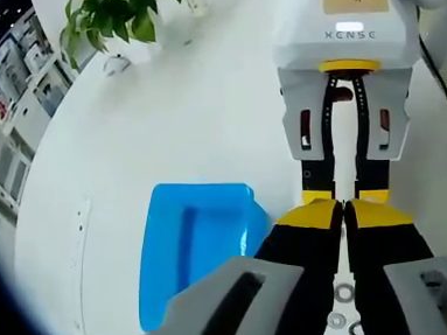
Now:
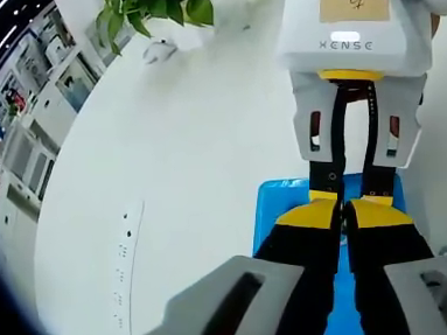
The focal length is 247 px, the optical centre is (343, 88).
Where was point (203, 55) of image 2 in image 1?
[151, 69]
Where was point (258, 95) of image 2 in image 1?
[182, 109]
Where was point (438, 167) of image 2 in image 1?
hidden
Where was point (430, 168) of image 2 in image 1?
hidden
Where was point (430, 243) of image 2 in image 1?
hidden
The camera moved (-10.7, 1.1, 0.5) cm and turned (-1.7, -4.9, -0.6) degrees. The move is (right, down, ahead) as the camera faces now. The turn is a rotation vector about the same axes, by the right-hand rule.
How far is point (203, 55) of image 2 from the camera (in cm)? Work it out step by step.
Same point in image 1: (151, 69)
Lens distortion: too large to triangulate
Estimated depth ≈ 48.6 cm
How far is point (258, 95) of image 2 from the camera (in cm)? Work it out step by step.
Same point in image 1: (182, 109)
Lens distortion: too large to triangulate
Estimated depth ≈ 36.2 cm
